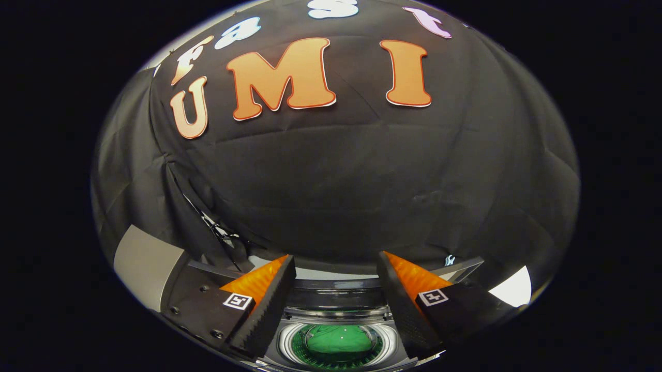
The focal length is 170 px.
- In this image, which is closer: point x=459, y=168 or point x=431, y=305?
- Point x=431, y=305
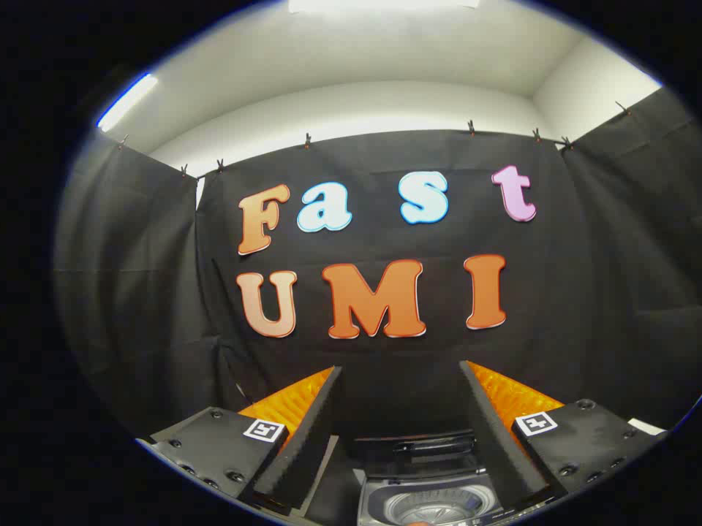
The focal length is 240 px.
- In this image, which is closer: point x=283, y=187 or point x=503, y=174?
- Point x=503, y=174
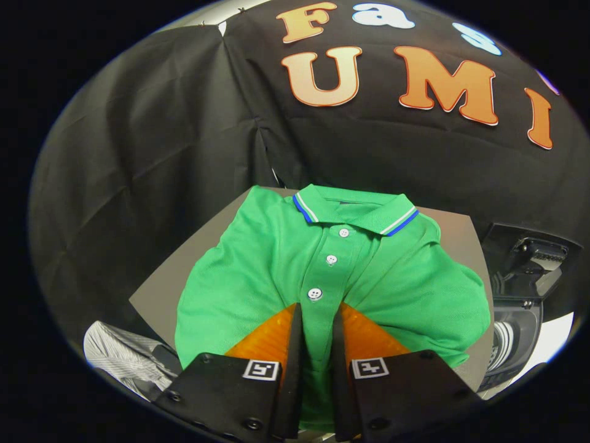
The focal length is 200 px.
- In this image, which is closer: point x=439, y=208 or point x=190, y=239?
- Point x=190, y=239
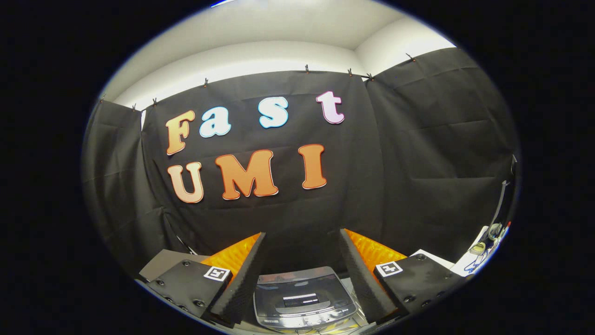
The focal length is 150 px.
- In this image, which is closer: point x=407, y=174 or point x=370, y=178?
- Point x=407, y=174
